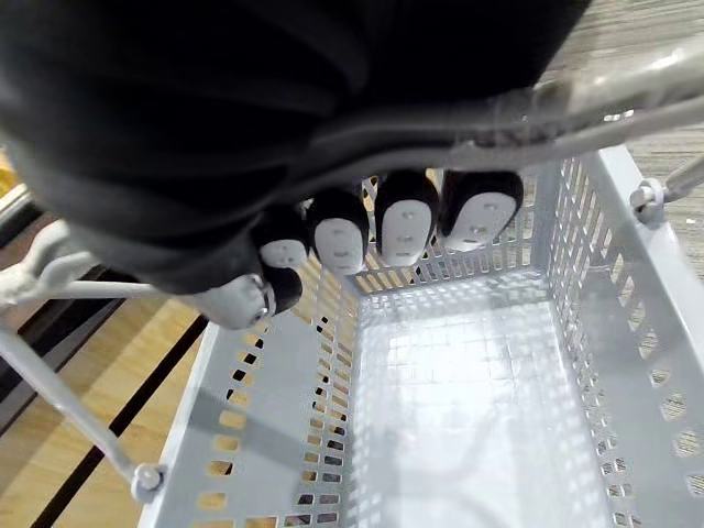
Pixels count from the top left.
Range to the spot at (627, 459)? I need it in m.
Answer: 0.175 metres
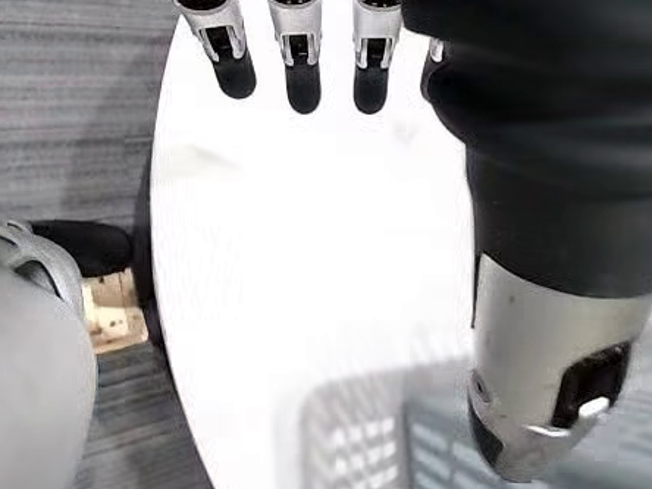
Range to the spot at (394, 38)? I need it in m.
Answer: 0.158 metres
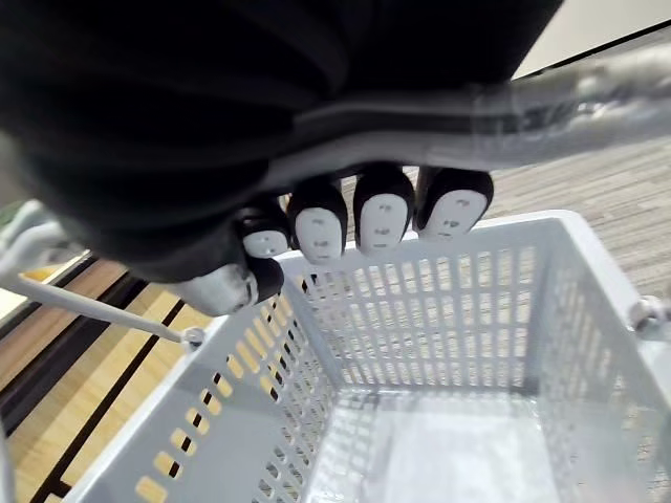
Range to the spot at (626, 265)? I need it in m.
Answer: 0.807 metres
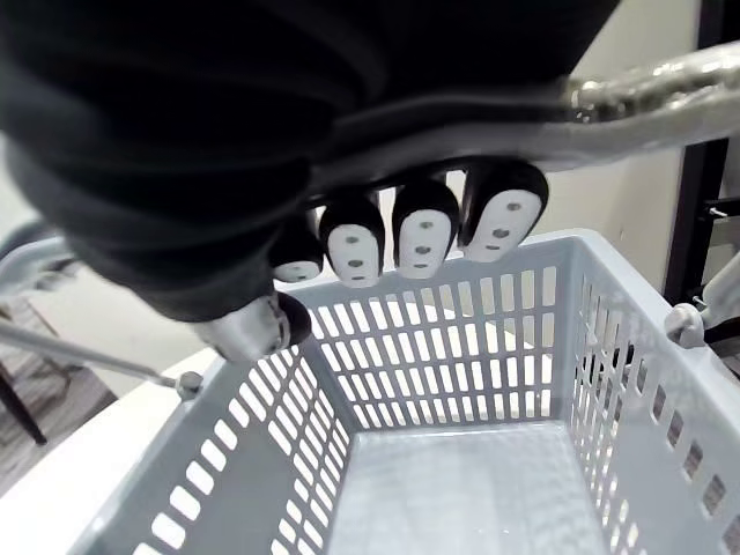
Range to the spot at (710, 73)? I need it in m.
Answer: 0.068 metres
